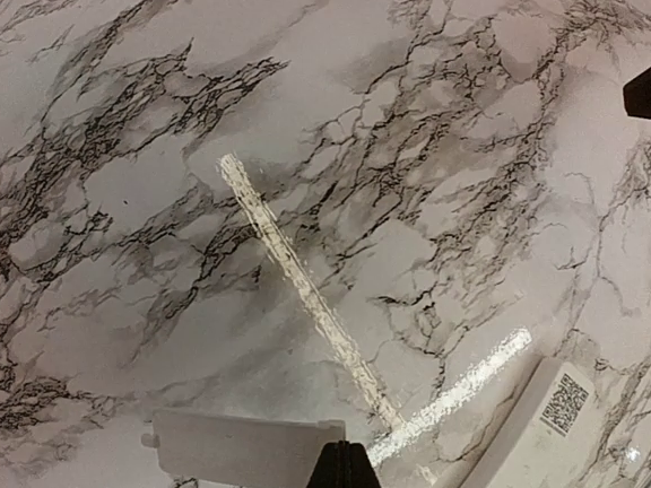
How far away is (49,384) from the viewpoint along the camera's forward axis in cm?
15.4

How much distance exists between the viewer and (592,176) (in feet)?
0.683

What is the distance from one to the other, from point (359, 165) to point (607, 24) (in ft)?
0.944

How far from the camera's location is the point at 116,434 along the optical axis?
15.5cm

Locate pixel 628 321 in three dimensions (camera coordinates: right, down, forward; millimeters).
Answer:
(205, 50, 197)

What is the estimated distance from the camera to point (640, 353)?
0.642ft

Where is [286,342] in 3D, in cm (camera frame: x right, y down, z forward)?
(-1.8, 4.6, 17.2)

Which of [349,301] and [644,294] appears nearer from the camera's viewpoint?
[349,301]

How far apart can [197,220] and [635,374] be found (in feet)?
0.967

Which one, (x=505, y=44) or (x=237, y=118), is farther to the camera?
(x=505, y=44)

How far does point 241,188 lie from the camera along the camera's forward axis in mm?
180

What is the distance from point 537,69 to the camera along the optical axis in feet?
0.704

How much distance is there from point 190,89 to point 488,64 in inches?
7.04

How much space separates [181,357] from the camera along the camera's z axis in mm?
165

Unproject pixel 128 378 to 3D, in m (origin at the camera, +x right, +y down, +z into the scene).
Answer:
(-0.096, 0.064, 0.160)

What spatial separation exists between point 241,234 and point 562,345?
18.9 centimetres

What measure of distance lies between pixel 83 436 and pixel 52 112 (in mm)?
178

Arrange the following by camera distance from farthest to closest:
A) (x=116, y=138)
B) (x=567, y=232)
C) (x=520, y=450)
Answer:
(x=567, y=232)
(x=116, y=138)
(x=520, y=450)

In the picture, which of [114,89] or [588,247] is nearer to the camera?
[114,89]

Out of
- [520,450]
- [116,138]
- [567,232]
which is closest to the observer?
[520,450]

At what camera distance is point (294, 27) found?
196 millimetres

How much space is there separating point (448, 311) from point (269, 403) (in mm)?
99

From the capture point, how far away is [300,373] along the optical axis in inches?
6.72
